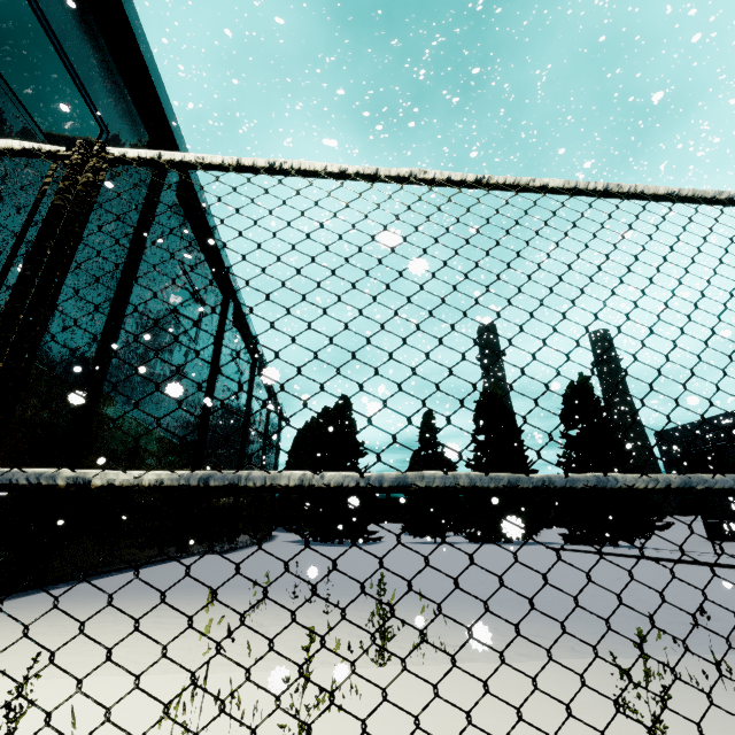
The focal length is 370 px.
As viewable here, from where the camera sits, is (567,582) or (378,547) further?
(378,547)

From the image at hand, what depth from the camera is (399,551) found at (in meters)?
21.0

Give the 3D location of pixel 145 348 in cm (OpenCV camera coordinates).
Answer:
(-873, -74, 1445)

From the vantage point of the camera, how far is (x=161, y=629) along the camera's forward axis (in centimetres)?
527

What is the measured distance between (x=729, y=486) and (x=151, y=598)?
951 centimetres

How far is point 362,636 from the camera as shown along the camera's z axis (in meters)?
4.91

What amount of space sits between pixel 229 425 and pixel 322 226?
2726 centimetres

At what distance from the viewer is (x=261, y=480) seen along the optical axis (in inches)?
50.7

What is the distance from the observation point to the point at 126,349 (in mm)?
12273

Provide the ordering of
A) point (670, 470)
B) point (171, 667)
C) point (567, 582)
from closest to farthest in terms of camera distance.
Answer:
point (171, 667)
point (567, 582)
point (670, 470)

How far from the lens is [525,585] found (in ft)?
30.0

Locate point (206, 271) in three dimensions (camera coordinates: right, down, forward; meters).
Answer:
(-9.15, -5.44, 20.84)

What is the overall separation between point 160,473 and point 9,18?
42.6 feet

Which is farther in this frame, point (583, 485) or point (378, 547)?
point (378, 547)

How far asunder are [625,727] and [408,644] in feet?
8.94

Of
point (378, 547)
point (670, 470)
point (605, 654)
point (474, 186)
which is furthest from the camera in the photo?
point (670, 470)

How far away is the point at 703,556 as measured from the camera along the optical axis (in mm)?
15367

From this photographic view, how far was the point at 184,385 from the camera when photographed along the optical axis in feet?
60.3

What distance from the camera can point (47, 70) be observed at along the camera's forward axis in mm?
9344

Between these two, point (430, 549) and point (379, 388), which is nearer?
point (379, 388)

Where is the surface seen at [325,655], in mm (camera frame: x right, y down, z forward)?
(-483, 3315, 4234)

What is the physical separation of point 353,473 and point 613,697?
126 inches

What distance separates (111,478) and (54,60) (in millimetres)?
13839
